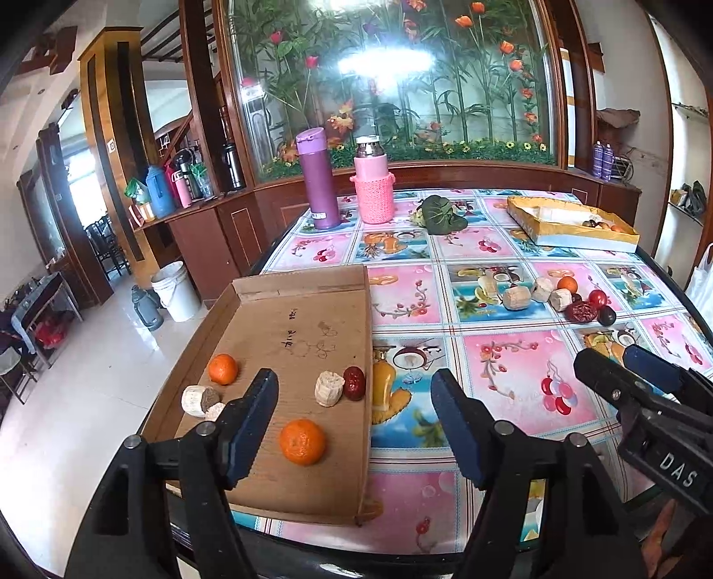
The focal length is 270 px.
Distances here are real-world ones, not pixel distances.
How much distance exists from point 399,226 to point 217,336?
0.405 meters

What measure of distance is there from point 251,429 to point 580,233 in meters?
0.555

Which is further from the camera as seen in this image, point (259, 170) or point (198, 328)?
point (259, 170)

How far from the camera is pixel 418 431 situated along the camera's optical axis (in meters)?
0.202

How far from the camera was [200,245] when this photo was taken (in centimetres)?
147.3

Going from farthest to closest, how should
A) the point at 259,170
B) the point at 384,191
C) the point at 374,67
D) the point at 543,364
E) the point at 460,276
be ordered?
1. the point at 259,170
2. the point at 374,67
3. the point at 384,191
4. the point at 460,276
5. the point at 543,364

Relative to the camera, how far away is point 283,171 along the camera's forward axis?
4.563 ft

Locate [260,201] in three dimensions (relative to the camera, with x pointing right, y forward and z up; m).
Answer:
(-0.548, 1.443, 0.566)

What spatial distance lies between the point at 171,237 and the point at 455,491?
2331 millimetres

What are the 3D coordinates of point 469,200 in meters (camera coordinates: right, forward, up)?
(0.282, 0.601, 0.245)

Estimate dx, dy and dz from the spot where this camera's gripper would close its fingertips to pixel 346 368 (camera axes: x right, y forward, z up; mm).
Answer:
(-8, 135, -33)

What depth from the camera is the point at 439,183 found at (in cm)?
127.1

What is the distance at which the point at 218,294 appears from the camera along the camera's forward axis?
1.696 meters

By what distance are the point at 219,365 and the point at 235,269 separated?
145.3cm

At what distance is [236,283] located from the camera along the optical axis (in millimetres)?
381

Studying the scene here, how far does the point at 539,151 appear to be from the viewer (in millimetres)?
1104

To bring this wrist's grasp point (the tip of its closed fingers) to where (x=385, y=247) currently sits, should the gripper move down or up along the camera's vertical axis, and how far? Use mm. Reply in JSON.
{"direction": "up", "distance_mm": 127}

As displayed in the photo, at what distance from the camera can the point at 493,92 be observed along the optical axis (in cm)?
101.1

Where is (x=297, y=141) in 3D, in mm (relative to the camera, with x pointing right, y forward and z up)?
(-118, 485, 324)

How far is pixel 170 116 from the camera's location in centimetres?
301.2

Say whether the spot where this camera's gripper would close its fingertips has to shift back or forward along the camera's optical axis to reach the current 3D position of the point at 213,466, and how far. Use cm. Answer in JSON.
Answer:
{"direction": "back", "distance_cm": 7.3}

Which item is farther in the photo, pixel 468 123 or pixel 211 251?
pixel 211 251

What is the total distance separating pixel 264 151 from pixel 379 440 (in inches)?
62.47

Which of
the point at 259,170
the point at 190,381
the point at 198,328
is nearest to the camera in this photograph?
the point at 190,381

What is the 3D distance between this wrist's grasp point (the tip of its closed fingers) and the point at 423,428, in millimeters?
117

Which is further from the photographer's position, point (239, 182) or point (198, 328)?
point (239, 182)

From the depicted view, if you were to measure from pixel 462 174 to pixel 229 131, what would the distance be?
137.3 cm
